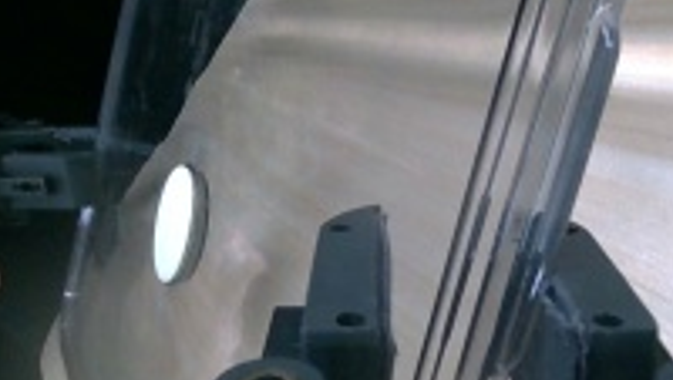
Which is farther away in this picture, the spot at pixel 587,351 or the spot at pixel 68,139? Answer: The spot at pixel 68,139, by depth.
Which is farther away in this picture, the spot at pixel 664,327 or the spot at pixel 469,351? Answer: The spot at pixel 664,327, by depth.
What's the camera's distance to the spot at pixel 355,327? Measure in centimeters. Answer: Looks like 7.5 cm.
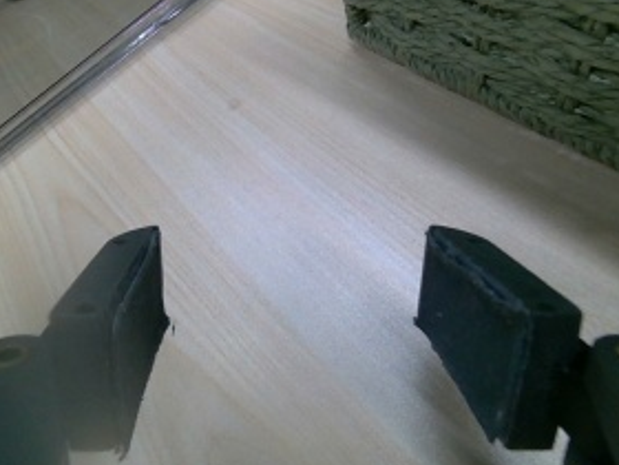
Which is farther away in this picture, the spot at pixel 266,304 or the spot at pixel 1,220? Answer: The spot at pixel 1,220, by depth.
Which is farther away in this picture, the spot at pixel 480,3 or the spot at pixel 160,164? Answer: The spot at pixel 160,164, by depth.
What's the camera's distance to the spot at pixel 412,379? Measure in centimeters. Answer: Looks like 12.6 cm.
